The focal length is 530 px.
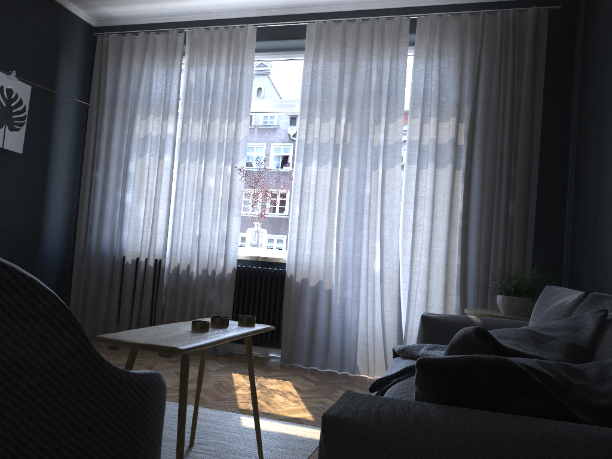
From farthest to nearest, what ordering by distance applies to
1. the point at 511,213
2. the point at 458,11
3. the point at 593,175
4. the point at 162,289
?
1. the point at 162,289
2. the point at 458,11
3. the point at 511,213
4. the point at 593,175

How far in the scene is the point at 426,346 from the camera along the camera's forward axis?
7.89 ft

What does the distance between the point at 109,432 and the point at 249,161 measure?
4.04m

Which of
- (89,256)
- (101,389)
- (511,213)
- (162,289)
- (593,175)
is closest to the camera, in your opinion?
(101,389)

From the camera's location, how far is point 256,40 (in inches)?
184

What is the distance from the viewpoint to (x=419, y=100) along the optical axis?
4.05 m

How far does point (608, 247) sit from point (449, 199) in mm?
1385

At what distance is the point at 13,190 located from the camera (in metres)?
4.39

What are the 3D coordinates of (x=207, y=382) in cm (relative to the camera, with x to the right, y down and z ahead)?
(-63, 93, 340)

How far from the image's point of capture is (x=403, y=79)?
4.11 metres

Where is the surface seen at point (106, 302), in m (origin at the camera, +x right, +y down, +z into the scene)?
(-1.78, 0.58, 4.74)

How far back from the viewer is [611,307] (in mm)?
1539

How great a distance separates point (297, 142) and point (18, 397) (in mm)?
3634

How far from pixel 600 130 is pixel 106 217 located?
395cm

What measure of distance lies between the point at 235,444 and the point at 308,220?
7.29 feet

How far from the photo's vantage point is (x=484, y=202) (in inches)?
152

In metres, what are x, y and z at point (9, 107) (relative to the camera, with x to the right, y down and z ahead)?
(-2.33, -1.03, 4.18)

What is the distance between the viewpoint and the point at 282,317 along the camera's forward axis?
4.26 metres

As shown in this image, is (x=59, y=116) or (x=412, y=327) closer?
(x=412, y=327)

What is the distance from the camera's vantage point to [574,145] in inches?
148

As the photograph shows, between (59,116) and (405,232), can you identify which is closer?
(405,232)

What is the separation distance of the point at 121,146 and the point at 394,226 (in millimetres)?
2578

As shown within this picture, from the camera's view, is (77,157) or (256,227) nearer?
(256,227)
